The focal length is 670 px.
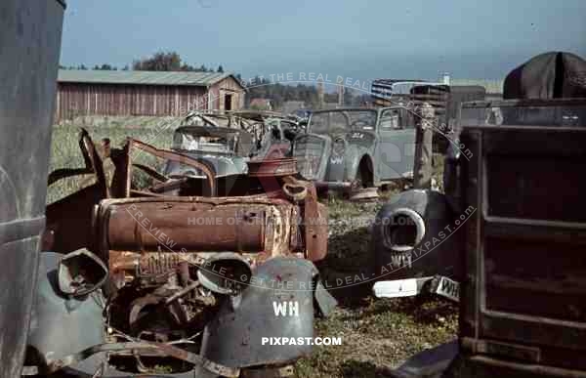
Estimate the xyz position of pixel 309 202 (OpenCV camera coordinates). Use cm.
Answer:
(12, 10, 487)

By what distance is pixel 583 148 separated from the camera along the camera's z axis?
271cm

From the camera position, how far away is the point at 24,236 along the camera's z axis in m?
2.42

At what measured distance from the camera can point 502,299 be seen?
294 centimetres

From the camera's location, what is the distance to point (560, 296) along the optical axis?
281 cm

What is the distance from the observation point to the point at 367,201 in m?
10.2

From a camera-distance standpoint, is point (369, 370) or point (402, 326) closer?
point (369, 370)

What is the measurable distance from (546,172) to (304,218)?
227 centimetres

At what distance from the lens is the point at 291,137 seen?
40.7 feet

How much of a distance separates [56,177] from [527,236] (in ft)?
11.0

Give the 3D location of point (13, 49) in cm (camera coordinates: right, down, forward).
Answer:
(-91, -45, 217)

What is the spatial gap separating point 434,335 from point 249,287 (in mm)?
1541

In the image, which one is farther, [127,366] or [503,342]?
[127,366]

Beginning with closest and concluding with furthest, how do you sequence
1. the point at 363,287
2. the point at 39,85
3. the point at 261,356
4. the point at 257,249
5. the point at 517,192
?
1. the point at 39,85
2. the point at 517,192
3. the point at 261,356
4. the point at 257,249
5. the point at 363,287

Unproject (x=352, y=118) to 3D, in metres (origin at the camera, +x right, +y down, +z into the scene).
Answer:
(1.00, -1.19, 11.30)

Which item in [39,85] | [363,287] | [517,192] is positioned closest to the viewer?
[39,85]

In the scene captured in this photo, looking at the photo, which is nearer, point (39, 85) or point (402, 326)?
point (39, 85)

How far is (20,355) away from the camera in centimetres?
254

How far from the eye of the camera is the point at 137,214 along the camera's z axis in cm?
439

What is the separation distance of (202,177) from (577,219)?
10.5 feet

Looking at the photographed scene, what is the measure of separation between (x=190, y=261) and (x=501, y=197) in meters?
2.15

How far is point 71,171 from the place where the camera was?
4.82 meters

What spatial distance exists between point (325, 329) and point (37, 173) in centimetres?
274
